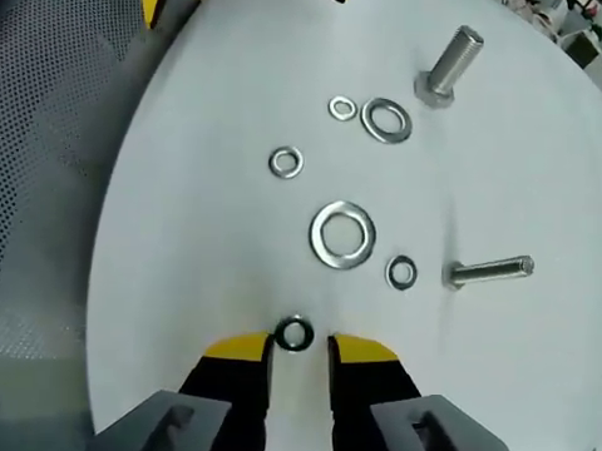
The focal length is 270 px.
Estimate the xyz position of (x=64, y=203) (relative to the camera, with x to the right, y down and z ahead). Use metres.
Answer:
(-0.165, -0.014, 0.131)

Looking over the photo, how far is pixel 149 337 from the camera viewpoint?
0.118 m

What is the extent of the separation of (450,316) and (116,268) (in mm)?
196

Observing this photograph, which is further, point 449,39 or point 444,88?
point 449,39

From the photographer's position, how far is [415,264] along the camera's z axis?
0.452ft

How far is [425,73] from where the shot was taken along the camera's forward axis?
6.35 inches

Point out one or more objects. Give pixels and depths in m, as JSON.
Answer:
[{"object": "thin small bolt", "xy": [491, 273], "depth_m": 0.101}, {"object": "small washer", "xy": [292, 333], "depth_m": 0.125}, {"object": "large washer", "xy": [388, 120], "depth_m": 0.157}, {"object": "large upright bolt", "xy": [450, 65], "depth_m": 0.131}]

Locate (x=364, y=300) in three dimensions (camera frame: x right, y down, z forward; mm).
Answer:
(33, 39, 132)

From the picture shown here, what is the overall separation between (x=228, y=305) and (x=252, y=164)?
77 millimetres

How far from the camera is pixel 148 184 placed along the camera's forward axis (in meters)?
0.137

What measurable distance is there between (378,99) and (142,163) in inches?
6.25

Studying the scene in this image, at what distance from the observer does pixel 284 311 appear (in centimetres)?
12.8

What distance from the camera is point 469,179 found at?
15.4cm

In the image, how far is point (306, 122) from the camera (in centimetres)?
15.3

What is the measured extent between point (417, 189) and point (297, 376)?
0.124m

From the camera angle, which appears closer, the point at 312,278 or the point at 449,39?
the point at 312,278

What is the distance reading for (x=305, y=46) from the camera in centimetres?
17.0

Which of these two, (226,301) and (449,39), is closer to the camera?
(226,301)
